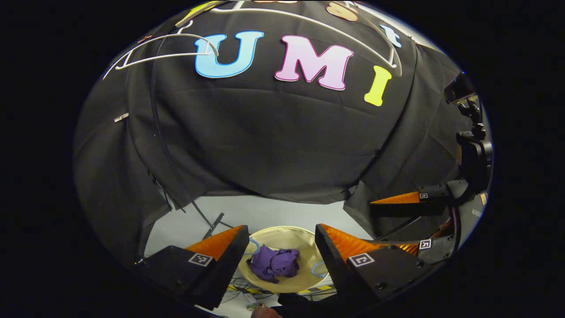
### Farther one, the crumpled purple garment at <273, 263> or the pale floor at <265, 212>?
The pale floor.

### Farther one, the point at <356, 85> or the point at <205, 152>?
The point at <205, 152>.

### Farther one, the point at <376, 119> or the point at <287, 86>?
The point at <376, 119>.

### Farther one, the point at <223, 194> or the round cream laundry hamper at <304, 244>?
The point at <223, 194>.

### What's the range from the camera to the point at <197, 123>, in millimetres?
Approximately 601 mm.

### I want to know how far the point at <344, 109> is from the camera. I need it in millimetres.
Approximately 632 mm.

